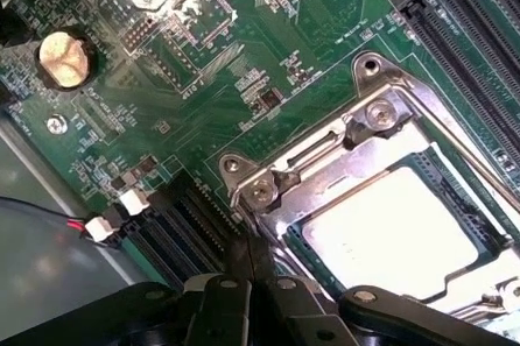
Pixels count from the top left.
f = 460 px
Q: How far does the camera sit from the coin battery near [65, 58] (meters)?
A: 0.162 meters
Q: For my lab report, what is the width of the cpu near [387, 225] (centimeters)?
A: 4.3 centimeters
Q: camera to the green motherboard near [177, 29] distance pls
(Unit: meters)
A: 0.152 meters
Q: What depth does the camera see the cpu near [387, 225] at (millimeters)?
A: 144 millimeters
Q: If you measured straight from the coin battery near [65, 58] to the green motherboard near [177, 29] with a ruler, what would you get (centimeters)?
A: 4.2 centimeters
